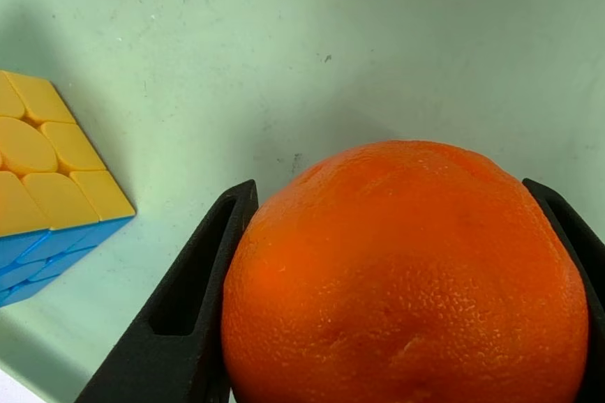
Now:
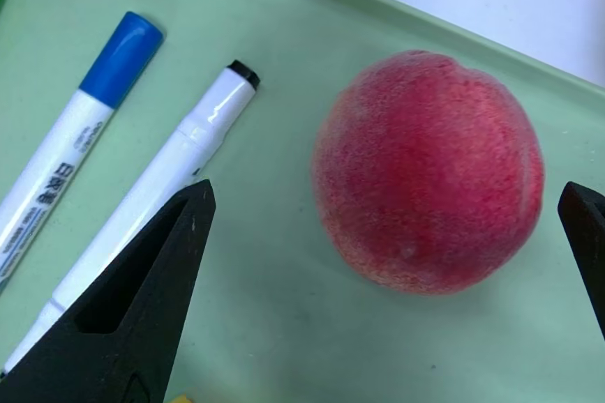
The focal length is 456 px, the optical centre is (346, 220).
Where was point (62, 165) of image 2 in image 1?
out of view
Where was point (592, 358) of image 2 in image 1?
[546, 70]
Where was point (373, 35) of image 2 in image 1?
out of view
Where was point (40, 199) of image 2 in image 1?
out of view
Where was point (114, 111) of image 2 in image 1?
out of view
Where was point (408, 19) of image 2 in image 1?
out of view
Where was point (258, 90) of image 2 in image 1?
out of view
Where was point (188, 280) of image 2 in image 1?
on the gripper
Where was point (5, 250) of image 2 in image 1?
out of view
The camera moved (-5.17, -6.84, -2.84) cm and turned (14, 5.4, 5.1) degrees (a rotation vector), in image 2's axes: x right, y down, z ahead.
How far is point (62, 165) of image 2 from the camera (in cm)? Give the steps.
Same point in image 1: out of view, so can't triangulate
Depth by eye ≈ 17.9 cm
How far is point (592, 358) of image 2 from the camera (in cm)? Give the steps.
Same point in image 1: (546, 70)
Lens distortion: small
Corrected for the turn = (546, 70) rotated by (-14, -5.4, -5.1) degrees = (480, 176)
Shift in y = 176 - 358 = -182 px
Pixels from centre = 176 - 220 = -44 px
Depth = (focal length * move down - pixels from centre * move ahead) / shift = (456 * (-6.84) - (-44) * (-2.84)) / (-182) = (-3119.04 - 124.96) / (-182) = -3244 / (-182) = 17.8 cm
